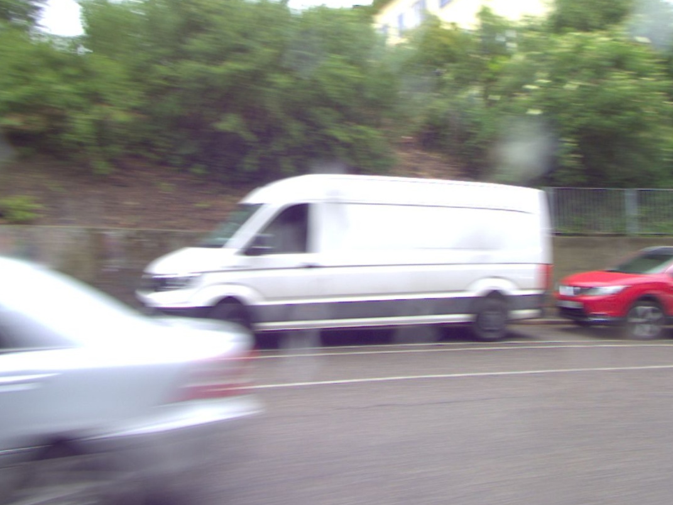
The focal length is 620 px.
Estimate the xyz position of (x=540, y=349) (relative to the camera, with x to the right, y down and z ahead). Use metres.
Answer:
(2.97, 1.38, 9.31)

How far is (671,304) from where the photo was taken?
11324mm

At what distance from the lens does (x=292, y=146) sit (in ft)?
51.0

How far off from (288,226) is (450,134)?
11631 mm

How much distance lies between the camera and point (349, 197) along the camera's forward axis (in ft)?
30.7

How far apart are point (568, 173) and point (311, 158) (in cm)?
651

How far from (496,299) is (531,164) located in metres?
7.86

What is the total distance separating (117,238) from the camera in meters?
12.3

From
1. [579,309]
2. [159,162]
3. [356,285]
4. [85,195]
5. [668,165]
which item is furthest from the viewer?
[668,165]

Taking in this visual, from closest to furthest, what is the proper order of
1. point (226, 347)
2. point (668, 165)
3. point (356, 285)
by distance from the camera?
point (226, 347)
point (356, 285)
point (668, 165)

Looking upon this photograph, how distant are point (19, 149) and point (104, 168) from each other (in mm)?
1874

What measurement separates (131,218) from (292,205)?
5224mm

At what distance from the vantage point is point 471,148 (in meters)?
18.9

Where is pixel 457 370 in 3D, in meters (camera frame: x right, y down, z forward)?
(1.47, 1.38, 7.63)

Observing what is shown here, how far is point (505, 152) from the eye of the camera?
17.5 meters

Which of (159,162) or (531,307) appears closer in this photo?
(531,307)

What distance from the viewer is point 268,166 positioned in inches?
612

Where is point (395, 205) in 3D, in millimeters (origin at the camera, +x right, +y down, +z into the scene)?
(904, -703, 9703)

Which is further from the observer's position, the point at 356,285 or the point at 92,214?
the point at 92,214

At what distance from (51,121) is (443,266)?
9014 mm

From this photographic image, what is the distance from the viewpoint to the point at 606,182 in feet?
58.5

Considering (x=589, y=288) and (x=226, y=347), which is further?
(x=589, y=288)

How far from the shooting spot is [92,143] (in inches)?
557
